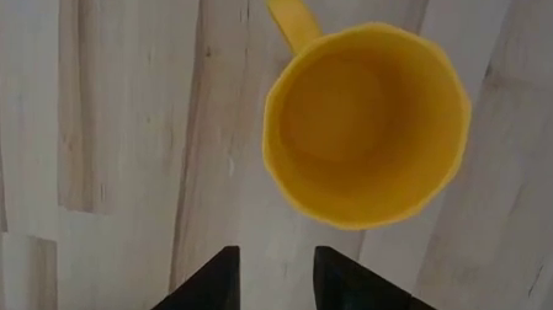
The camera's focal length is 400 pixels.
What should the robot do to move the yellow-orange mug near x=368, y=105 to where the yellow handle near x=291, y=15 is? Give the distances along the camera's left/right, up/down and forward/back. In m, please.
0.059 metres left, 0.021 metres up, 0.079 metres back
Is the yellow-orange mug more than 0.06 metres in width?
yep
